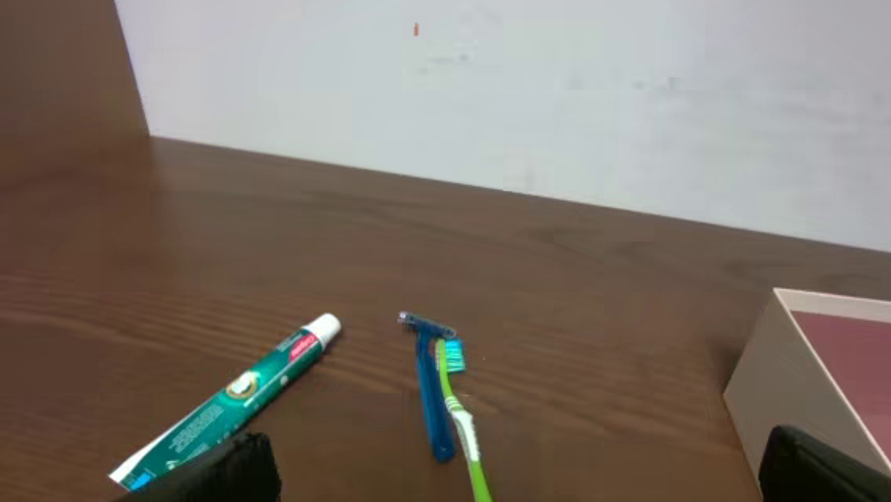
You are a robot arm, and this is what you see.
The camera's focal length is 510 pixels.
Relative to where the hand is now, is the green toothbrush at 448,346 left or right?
Left.
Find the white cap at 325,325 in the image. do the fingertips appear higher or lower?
Lower.
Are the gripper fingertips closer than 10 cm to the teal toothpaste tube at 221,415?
Nope.
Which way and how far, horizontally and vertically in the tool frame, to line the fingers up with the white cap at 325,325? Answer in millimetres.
122 mm to the left, 112 mm down.
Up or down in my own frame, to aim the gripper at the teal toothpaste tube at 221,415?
Down.
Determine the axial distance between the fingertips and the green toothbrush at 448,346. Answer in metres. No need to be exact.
0.23 m.
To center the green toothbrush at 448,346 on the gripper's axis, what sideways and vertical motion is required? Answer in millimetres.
40 mm to the left, 130 mm down.
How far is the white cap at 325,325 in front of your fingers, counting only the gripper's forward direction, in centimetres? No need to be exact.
22 cm.
